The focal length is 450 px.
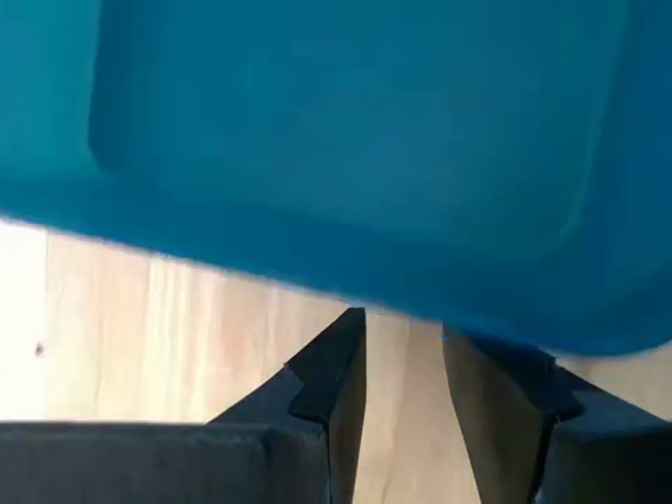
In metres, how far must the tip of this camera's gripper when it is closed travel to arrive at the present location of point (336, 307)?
0.036

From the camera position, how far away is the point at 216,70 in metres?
0.145

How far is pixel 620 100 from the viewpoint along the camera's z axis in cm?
11.2

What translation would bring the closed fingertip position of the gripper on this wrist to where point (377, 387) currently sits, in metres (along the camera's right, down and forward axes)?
(-0.004, 0.021, 0.029)

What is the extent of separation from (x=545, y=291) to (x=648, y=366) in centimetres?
3.4

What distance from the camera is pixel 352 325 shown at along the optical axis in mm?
94

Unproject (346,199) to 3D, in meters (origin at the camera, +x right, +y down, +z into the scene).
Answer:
(0.003, -0.016, 0.135)

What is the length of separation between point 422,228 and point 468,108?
36mm

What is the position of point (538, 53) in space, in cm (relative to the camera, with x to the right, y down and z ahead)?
(5.4, -5.3, 11.8)

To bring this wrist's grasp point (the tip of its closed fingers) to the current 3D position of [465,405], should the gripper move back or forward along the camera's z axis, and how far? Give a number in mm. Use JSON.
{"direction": "back", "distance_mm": 22}

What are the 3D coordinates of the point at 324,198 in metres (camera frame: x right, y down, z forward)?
(-0.003, -0.016, 0.138)

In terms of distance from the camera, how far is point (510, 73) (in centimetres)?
12.0

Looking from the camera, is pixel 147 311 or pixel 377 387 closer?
pixel 377 387

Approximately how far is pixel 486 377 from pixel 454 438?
6.7 centimetres

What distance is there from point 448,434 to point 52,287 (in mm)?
150

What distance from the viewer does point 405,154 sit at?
0.426 ft

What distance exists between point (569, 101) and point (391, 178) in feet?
0.169

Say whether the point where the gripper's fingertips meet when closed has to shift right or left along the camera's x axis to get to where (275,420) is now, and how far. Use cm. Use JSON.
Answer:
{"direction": "left", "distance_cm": 2.4}

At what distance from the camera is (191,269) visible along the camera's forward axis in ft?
0.509

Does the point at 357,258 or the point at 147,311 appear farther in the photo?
the point at 147,311

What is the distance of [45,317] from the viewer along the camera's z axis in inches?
6.91

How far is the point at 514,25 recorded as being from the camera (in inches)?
4.69

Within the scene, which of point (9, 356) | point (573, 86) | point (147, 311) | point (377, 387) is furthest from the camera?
point (9, 356)

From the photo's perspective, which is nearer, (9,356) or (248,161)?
(248,161)

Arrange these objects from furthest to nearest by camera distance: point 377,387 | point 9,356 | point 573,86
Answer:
1. point 9,356
2. point 377,387
3. point 573,86

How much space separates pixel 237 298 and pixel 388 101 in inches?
3.07

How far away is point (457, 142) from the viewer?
125 millimetres
